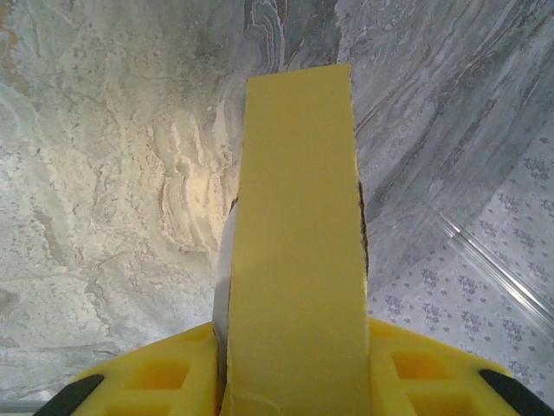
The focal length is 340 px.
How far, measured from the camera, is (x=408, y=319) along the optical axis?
80.6 centimetres

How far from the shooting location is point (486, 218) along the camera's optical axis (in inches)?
30.25

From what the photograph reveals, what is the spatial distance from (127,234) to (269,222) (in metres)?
0.156

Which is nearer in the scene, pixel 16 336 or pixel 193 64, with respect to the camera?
pixel 193 64

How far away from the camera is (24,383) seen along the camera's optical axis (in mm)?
247

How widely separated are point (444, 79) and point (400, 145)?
64mm

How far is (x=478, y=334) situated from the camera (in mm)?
765

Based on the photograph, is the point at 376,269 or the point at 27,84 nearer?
the point at 27,84

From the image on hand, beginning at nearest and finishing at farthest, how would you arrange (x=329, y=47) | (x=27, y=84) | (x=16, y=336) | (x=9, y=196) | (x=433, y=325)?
(x=27, y=84) → (x=9, y=196) → (x=329, y=47) → (x=16, y=336) → (x=433, y=325)

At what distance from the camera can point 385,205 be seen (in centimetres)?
39.9

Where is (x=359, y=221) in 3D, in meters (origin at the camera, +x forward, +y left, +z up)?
(0.068, -0.016, -0.003)

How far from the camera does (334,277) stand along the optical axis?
0.065 metres

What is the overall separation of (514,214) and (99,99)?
30.79 inches

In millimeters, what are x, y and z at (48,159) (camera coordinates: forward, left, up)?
(140, 97, 21)

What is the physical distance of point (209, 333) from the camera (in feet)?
0.258

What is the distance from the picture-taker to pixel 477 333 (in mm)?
768

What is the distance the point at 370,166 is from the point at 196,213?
0.168m

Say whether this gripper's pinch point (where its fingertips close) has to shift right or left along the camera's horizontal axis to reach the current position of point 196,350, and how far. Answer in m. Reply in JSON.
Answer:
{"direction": "left", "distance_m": 0.020}

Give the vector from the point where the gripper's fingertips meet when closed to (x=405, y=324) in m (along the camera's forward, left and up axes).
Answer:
(0.708, -0.293, -0.240)

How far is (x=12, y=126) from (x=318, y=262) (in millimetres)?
129

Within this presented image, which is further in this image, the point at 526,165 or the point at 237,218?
the point at 526,165

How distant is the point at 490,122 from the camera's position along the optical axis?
39.7cm

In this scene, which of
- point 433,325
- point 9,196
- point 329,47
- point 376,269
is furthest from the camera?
point 433,325

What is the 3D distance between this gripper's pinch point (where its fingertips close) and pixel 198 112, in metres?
0.117

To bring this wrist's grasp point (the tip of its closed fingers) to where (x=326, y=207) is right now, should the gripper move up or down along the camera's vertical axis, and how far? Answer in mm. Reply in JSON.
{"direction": "up", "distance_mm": 35}

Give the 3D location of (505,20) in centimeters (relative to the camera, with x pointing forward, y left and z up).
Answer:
(25.8, -17.2, 14.4)

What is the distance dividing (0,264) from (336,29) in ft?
0.674
